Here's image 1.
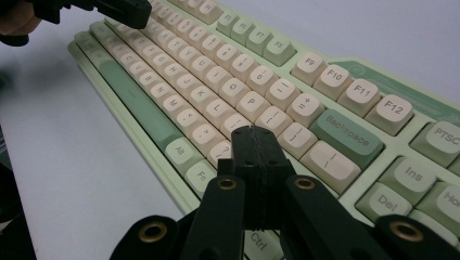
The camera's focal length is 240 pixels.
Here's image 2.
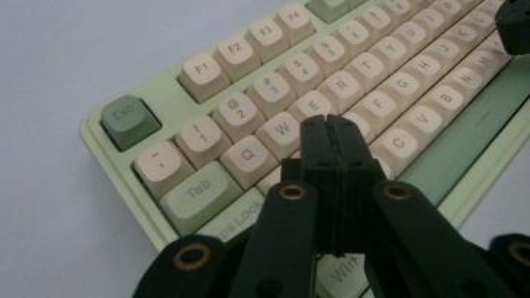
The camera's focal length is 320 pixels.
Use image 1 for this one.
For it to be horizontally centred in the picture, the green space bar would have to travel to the right.
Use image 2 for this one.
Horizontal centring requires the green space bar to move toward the left.
